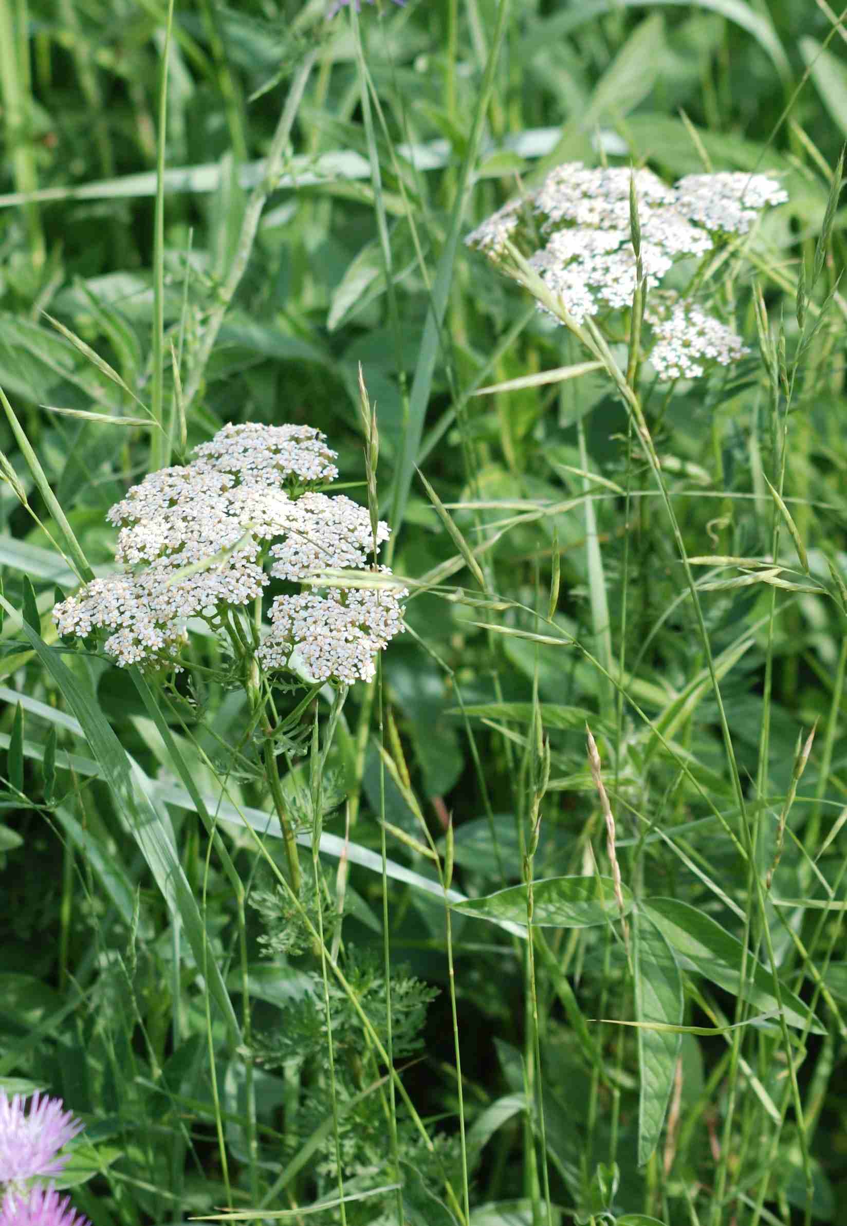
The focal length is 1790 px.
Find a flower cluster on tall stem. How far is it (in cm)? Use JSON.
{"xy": [610, 260], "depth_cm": 47.8}
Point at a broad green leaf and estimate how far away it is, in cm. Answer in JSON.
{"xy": [655, 1042], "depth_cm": 41.3}
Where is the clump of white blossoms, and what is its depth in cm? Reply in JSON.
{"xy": [239, 556], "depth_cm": 39.6}
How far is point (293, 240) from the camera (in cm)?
66.1
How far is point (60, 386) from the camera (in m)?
0.597
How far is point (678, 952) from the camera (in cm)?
43.4
